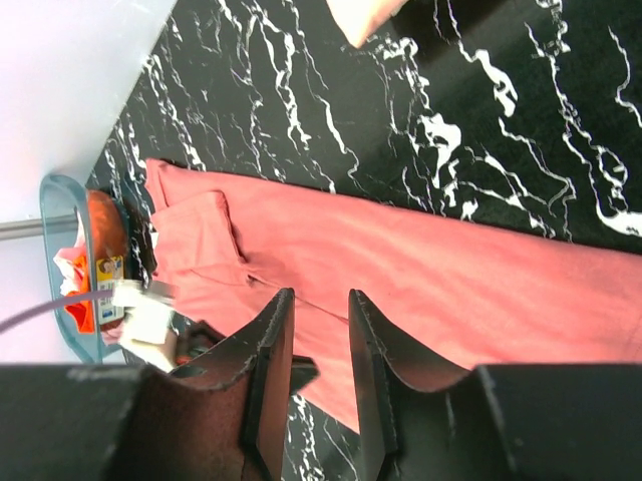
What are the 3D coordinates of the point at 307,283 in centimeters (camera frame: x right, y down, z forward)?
(-1.9, 4.2, 43.6)

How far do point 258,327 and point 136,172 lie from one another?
0.66 metres

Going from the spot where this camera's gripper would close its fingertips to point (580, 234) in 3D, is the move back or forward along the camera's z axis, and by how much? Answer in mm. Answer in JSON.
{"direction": "forward", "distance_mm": 109}

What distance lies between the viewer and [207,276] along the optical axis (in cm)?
56.6

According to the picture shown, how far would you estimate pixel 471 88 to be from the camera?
0.29 m

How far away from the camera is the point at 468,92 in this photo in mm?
289

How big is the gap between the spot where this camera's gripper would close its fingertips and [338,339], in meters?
0.28

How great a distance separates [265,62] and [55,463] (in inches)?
17.68

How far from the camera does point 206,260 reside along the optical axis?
55.9cm

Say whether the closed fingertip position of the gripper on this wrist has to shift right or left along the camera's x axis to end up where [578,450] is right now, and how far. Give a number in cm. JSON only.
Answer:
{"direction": "right", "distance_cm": 2.1}

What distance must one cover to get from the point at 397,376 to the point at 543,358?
0.874 ft

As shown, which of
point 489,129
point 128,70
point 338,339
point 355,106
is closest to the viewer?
point 489,129

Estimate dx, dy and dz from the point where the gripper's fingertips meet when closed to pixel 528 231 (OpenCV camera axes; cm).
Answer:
(14.7, -2.9, 13.0)

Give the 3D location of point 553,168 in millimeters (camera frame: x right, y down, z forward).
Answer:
(154, -51, 262)

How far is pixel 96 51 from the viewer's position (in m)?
0.54

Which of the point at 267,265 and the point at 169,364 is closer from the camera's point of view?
the point at 169,364

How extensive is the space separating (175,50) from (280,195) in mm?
275

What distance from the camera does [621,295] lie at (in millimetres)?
249

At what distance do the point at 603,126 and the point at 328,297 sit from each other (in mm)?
277

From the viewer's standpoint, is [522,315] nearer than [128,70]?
Yes

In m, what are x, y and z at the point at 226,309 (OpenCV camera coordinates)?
(-0.139, 0.091, 0.553)

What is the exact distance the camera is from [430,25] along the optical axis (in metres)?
0.30

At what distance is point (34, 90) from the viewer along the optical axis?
1.813ft

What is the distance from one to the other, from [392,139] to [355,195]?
2.53 inches

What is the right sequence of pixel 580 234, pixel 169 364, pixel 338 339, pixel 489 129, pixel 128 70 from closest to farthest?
pixel 580 234 < pixel 489 129 < pixel 169 364 < pixel 338 339 < pixel 128 70

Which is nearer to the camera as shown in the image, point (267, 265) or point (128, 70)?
point (267, 265)

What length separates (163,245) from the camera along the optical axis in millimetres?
632
